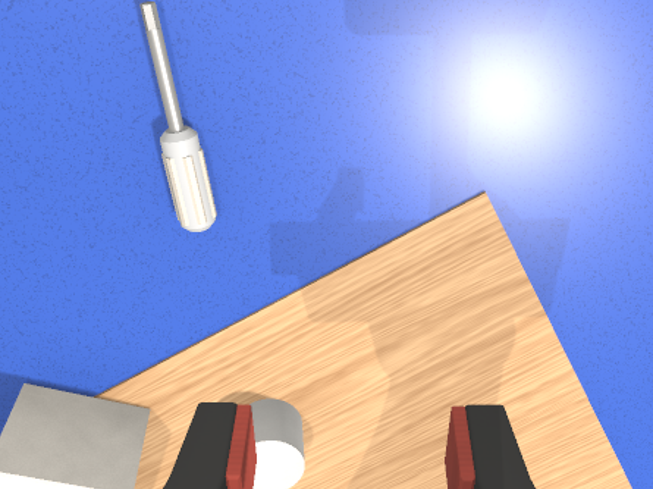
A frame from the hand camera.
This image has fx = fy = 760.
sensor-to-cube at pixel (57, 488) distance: 13.5 inches
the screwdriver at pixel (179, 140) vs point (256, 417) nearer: the screwdriver at pixel (179, 140)
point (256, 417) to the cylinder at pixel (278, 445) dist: 0.9 inches
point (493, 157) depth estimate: 13.9 inches
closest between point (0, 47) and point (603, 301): point (0, 47)
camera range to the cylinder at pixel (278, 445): 15.0 inches
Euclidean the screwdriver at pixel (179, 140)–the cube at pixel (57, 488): 6.4 inches
